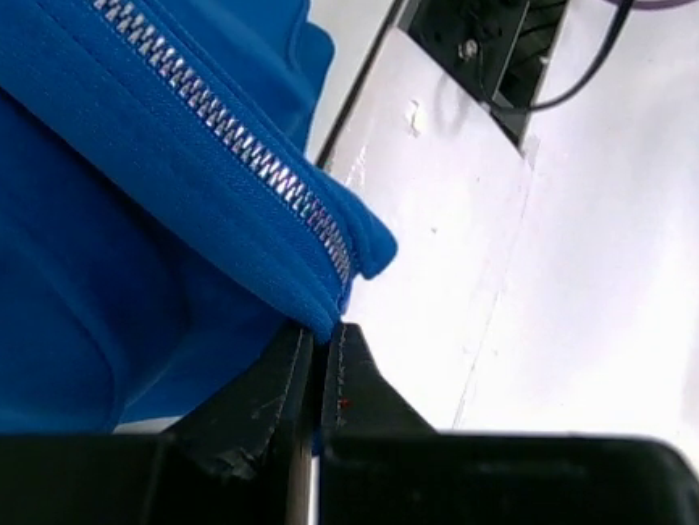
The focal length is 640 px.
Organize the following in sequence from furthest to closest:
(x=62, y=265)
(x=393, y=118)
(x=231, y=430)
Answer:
(x=393, y=118), (x=62, y=265), (x=231, y=430)

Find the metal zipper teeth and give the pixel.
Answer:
[175,68]

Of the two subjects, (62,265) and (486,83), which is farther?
(486,83)

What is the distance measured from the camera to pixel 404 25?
1.194ft

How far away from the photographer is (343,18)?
34.2 cm

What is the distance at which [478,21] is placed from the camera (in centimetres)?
39.2

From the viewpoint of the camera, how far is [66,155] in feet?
0.487

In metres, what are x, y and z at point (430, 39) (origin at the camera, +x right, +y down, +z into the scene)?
(0.047, -0.130, 0.368)

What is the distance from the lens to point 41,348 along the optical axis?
15.4 centimetres

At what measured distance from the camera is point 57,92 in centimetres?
13.1

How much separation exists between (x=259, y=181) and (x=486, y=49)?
1.021ft

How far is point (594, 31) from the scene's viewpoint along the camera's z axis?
48.7 cm

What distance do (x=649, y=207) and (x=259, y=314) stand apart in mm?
466

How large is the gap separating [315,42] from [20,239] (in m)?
0.191

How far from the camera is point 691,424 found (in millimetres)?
536

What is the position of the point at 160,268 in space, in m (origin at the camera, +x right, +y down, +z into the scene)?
(-0.045, 0.002, 0.153)

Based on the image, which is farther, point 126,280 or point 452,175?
point 452,175

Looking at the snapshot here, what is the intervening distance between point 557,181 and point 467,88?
0.107 m
